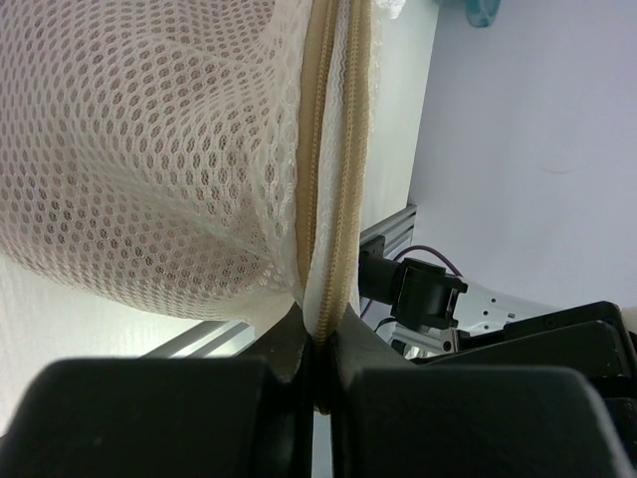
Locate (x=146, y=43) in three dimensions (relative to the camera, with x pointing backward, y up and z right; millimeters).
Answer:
(-131, 67, -60)

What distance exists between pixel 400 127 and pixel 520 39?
0.909 feet

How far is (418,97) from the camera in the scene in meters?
0.662

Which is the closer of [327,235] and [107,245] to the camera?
[327,235]

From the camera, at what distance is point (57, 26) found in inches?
5.08

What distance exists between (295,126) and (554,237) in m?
0.751

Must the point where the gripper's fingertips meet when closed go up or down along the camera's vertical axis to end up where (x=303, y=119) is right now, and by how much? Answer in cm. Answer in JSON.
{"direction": "up", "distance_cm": 4.8}

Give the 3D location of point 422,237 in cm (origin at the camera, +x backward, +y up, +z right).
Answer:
(-84.2, 0.7, 21.2)

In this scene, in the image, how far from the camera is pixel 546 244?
0.720 metres

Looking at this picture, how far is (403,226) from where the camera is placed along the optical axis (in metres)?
0.767

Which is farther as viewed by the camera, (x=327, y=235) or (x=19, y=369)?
(x=19, y=369)

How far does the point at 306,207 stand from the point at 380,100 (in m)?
0.460

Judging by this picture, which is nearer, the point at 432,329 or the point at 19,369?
the point at 19,369

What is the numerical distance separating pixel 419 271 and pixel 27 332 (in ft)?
1.349

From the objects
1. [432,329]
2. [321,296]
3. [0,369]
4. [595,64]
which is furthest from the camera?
[595,64]

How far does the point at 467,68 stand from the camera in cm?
71.1

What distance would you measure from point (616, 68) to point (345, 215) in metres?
0.739

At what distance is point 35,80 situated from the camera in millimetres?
129

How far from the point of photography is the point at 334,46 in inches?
3.48

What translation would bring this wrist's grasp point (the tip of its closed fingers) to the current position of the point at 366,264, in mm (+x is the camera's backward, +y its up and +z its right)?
(-397, -14, 61)

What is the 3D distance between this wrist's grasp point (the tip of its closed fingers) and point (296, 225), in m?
0.051

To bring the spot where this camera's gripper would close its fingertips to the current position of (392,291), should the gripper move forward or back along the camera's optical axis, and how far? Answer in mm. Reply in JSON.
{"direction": "forward", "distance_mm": 379}

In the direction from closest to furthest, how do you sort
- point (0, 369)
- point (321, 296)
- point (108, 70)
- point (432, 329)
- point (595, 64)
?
point (321, 296)
point (108, 70)
point (0, 369)
point (432, 329)
point (595, 64)

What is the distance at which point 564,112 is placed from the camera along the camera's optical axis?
65.7 cm

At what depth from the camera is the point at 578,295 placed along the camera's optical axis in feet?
2.340

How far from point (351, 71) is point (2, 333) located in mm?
202

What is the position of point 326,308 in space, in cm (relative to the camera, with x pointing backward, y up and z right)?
(-9.8, -1.7, 0.1)
